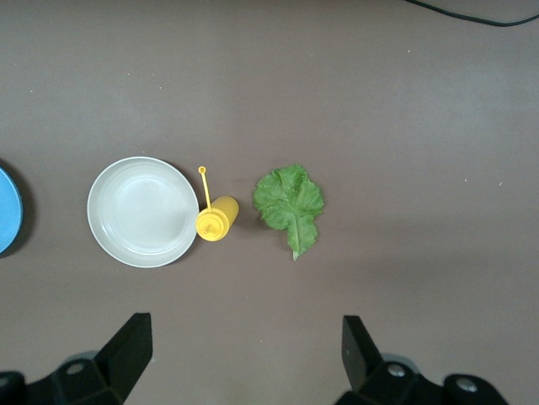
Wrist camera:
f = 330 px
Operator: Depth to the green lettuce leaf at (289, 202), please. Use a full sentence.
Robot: The depth of the green lettuce leaf at (289, 202) is 57.2 cm.
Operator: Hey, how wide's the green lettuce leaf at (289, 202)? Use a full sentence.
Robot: Side to side, the width of the green lettuce leaf at (289, 202) is about 11.0 cm.
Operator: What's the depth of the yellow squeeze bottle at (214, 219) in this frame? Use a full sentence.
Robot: The depth of the yellow squeeze bottle at (214, 219) is 44.1 cm.
